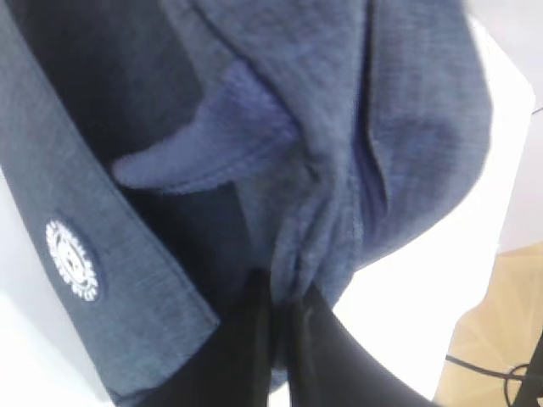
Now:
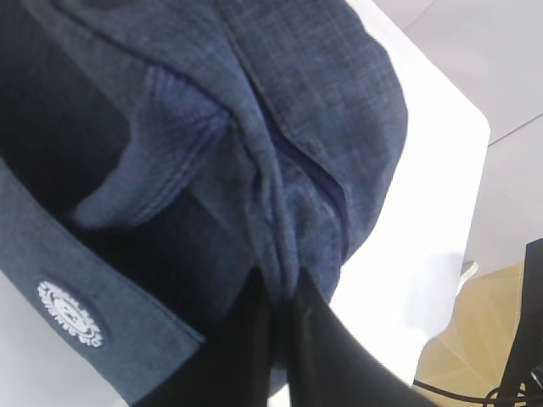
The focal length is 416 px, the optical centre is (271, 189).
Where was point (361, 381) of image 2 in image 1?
on the gripper
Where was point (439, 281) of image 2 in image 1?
[475, 254]
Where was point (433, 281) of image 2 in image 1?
[469, 254]
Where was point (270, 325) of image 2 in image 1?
on the gripper
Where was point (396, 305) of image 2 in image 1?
[431, 277]
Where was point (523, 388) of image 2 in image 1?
out of view
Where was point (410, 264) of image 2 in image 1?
[446, 235]
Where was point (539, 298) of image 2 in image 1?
out of view
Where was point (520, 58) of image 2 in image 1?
out of view
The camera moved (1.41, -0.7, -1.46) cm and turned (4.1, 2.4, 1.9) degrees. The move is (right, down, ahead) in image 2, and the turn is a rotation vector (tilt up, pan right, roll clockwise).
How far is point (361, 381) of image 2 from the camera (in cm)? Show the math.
Same point in image 1: it moves with the camera, so can't triangulate
Depth ≈ 6.7 cm
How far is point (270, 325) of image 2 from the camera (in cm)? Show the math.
Same point in image 1: it moves with the camera, so can't triangulate
Depth ≈ 9.2 cm
